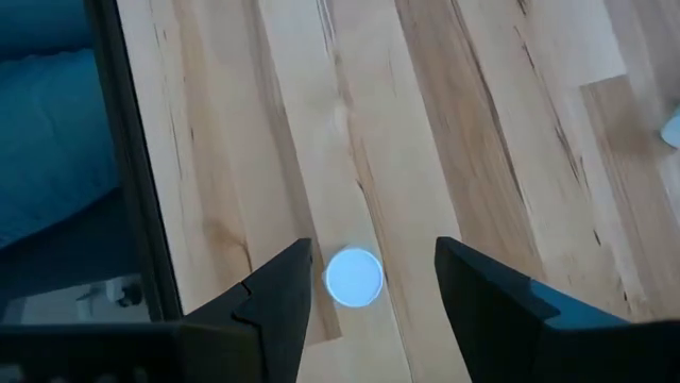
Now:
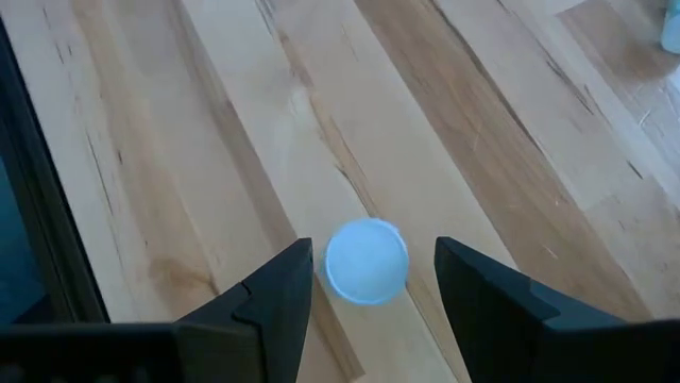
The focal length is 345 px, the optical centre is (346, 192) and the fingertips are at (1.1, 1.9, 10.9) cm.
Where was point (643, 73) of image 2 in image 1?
[636, 158]
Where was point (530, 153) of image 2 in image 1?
[514, 204]
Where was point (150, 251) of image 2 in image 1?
[204, 212]
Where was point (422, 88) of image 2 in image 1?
[441, 129]
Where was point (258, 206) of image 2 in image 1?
[290, 199]
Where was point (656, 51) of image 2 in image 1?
[655, 140]
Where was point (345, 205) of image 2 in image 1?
[356, 214]
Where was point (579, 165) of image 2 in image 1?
[552, 223]
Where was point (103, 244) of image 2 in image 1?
[172, 199]
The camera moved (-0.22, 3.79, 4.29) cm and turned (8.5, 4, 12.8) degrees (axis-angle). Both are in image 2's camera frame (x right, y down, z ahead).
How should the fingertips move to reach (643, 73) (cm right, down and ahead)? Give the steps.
Match in image 1: (636, 158)
Lens distortion: small
With the camera's turn undone = (636, 158) rotated by (-8.5, -4, -12.8) degrees = (585, 153)
Parallax in y = 153 - 73 = 80 px
Pixels from centre = 153 - 192 = -39 px
Depth = (focal length * move down - pixels from centre * move ahead) / parallax = (345 * 3.79 - (-39) * 4.29) / 80 = (1307.55 - (-167.31)) / 80 = 1474.86 / 80 = 18.4 cm
Right of the camera ≈ 16.0 cm
Down from the camera ≈ -6.4 cm
From the fingertips = (right, down, depth) - fingertips = (16.0, -6.4, 18.4) - (1.1, 1.9, 10.9) = (14.9, -8.3, 7.5) cm
If I closed now, would that point be between the fingertips? no
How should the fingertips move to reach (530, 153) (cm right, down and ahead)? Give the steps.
Match in image 1: (514, 204)
Lens distortion: small
With the camera's turn undone = (514, 204) rotated by (-8.5, -4, -12.8) degrees = (491, 220)
Parallax in y = 220 - 153 = 67 px
Pixels from centre = 220 - 192 = 28 px
Depth = (focal length * move down - pixels from centre * move ahead) / parallax = (345 * 3.79 - 28 * 4.29) / 67 = (1307.55 - 120.12) / 67 = 1187.43 / 67 = 17.7 cm
Right of the camera = (x - centre x) * depth / focal length = (530 - 346) * 17.7 / 345 = 9.4 cm
Down from the camera = (y - centre y) * depth / focal length = (153 - 192) * 17.7 / 345 = -2.0 cm
From the fingertips = (right, down, depth) - fingertips = (9.4, -2.0, 17.7) - (1.1, 1.9, 10.9) = (8.3, -3.9, 6.8) cm
If I closed now, would that point be between the fingertips? no
